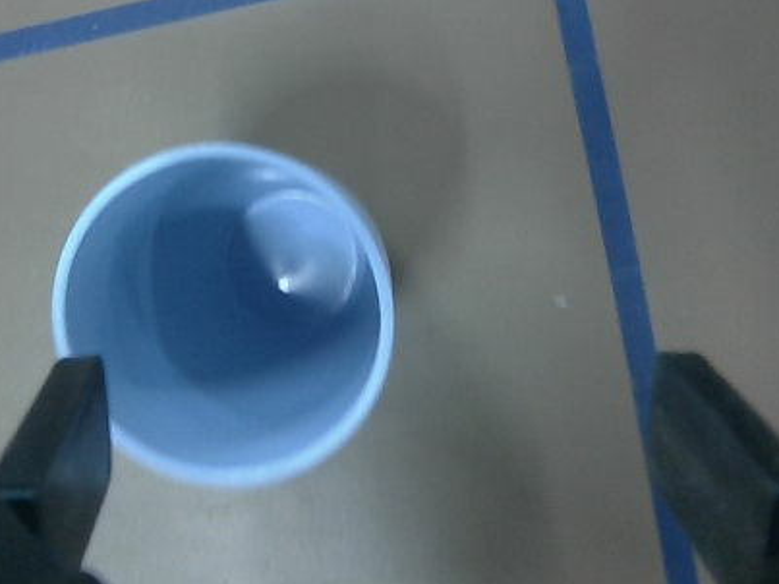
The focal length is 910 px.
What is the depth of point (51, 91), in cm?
31.8
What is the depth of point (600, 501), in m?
0.293
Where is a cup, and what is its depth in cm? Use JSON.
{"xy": [225, 275], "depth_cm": 30.1}
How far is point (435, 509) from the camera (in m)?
0.301
